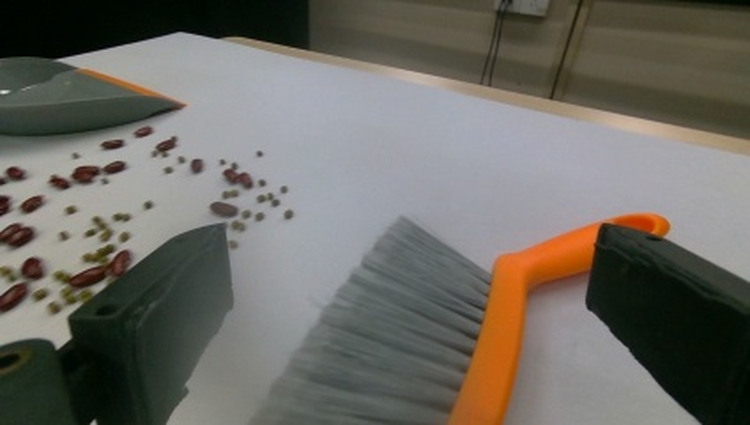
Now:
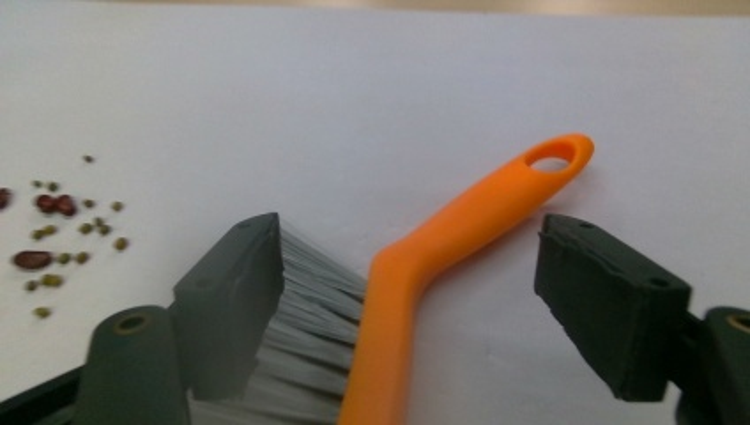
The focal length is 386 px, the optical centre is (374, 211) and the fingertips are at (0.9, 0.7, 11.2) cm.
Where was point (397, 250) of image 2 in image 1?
[513, 257]
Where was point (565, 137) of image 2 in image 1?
[647, 212]
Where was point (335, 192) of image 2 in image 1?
[453, 216]
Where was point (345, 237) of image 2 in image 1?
[463, 247]
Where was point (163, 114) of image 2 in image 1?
[315, 136]
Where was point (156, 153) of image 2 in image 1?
[311, 160]
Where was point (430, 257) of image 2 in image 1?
[538, 268]
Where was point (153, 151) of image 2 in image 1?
[308, 158]
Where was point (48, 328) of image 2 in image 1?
[236, 256]
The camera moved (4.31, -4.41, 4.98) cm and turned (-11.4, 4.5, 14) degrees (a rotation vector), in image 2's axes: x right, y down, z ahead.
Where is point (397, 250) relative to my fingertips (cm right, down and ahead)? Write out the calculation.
Same point in image 1: (513, 257)
Lens distortion: small
With the camera's turn undone = (513, 257) rotated by (11.4, -4.5, -14) degrees = (478, 150)
Shift in y = 150 - 250 = -100 px
Pixels from centre = 150 - 211 = -61 px
Depth = (focal length * move down - pixels from centre * move ahead) / shift = (386 * (-4.41) - (-61) * 4.98) / (-100) = (-1702.26 - (-303.78)) / (-100) = -1398.48 / (-100) = 14.0 cm
Right of the camera = (x - centre x) * depth / focal length = (397 - 374) * 14.0 / 386 = 0.8 cm
Down from the camera = (y - centre y) * depth / focal length = (250 - 211) * 14.0 / 386 = 1.4 cm
Offset = (right, down, depth) - fingertips = (0.8, 1.4, 14.0) - (0.9, 0.7, 11.2) = (-0.1, 0.7, 2.8) cm
If I closed now, would that point be between the fingertips? no
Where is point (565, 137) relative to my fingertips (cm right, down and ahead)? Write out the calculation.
Same point in image 1: (647, 212)
Lens distortion: small
With the camera's turn undone = (647, 212) rotated by (11.4, -4.5, -14) degrees = (596, 75)
Shift in y = 75 - 137 = -62 px
Pixels from centre = 75 - 211 = -136 px
Depth = (focal length * move down - pixels from centre * move ahead) / shift = (386 * (-4.41) - (-136) * 4.98) / (-62) = (-1702.26 - (-677.28)) / (-62) = -1024.98 / (-62) = 16.5 cm
Right of the camera = (x - centre x) * depth / focal length = (565 - 374) * 16.5 / 386 = 8.2 cm
Down from the camera = (y - centre y) * depth / focal length = (137 - 211) * 16.5 / 386 = -3.2 cm
Offset = (right, down, depth) - fingertips = (8.2, -3.2, 16.5) - (0.9, 0.7, 11.2) = (7.3, -3.9, 5.3) cm
If I closed now, would that point be between the fingertips? no
